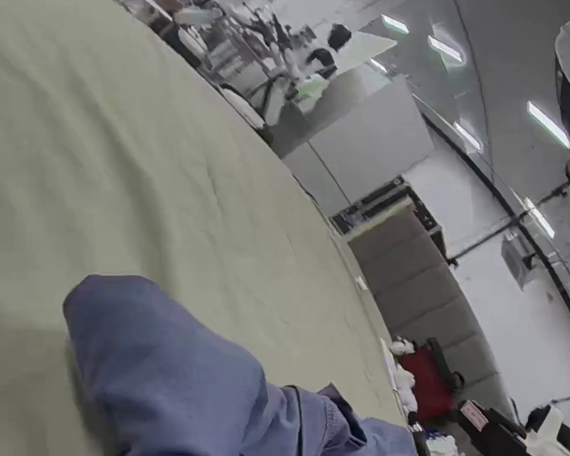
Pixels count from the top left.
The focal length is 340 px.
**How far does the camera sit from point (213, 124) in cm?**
55.2

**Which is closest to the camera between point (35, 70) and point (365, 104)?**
point (35, 70)

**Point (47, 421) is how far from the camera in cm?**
7.5

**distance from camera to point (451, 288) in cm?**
127.6

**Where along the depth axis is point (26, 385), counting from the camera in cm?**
7.6

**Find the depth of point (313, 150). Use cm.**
350.4

